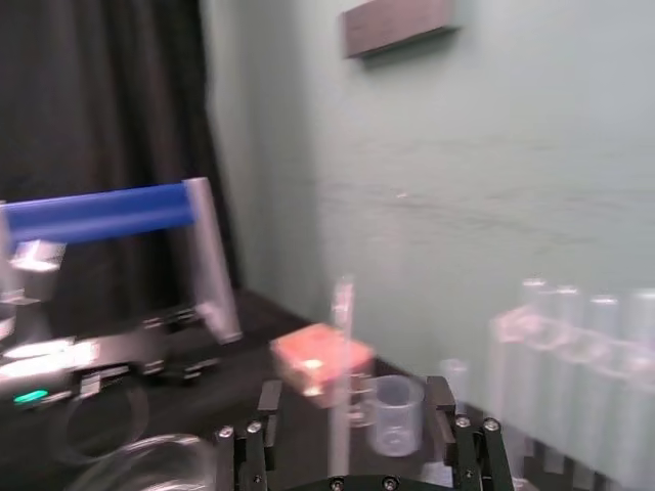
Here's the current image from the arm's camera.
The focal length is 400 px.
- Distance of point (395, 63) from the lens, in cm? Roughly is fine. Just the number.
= 79
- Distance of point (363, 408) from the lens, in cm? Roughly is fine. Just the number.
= 48
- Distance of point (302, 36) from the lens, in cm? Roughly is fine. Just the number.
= 99
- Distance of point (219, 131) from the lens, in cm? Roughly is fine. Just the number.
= 150
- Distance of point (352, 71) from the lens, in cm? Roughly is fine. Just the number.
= 89
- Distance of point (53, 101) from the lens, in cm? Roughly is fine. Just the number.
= 109
